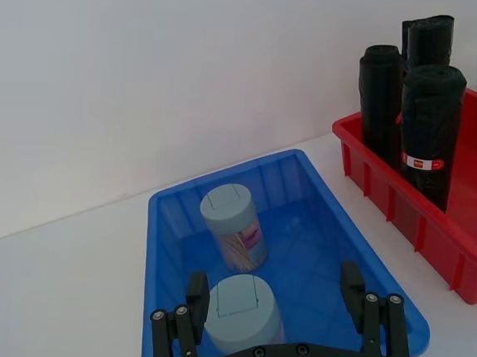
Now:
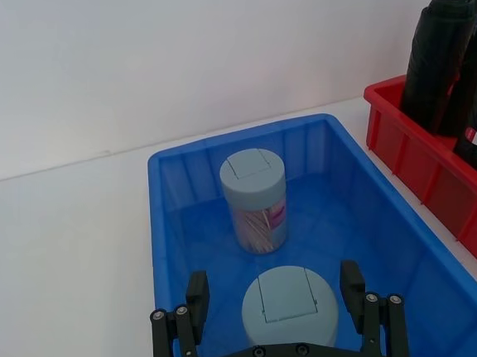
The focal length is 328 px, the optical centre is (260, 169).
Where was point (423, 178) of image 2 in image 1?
[384, 197]
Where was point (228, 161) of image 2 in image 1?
[207, 196]
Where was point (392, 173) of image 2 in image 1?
[364, 195]
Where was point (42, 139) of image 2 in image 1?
[72, 189]
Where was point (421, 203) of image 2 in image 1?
[386, 220]
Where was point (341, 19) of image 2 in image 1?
[312, 66]
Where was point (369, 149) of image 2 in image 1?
[346, 175]
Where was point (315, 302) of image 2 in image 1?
[259, 299]
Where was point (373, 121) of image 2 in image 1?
[343, 152]
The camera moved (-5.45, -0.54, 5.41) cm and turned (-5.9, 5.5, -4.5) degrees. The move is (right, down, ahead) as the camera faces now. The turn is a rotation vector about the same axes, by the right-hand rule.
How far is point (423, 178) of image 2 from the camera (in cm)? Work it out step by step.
Same point in image 1: (384, 197)
Lens distortion: small
With the camera's turn undone = (384, 197) rotated by (5.9, -5.5, 4.5) degrees = (348, 171)
Shift in x = 348 - 423 = -75 px
Pixels from centre = 348 - 260 = 88 px
Depth = (focal length × move right - pixels from centre × move ahead) / shift = (328 × (-5.45) - 88 × 5.41) / (-75) = (-1787.6 - 476.08) / (-75) = -2263.68 / (-75) = 30.2 cm
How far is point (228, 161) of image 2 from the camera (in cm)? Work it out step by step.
Same point in image 1: (207, 196)
Lens distortion: small
With the camera's turn undone = (207, 196) rotated by (5.9, -5.5, 4.5) degrees = (174, 157)
Shift in x = 174 - 228 = -54 px
Pixels from centre = 174 - 260 = -86 px
Depth = (focal length × move right - pixels from centre × move ahead) / shift = (328 × (-5.45) - (-86) × 5.41) / (-54) = (-1787.6 - (-465.26)) / (-54) = -1322.34 / (-54) = 24.5 cm
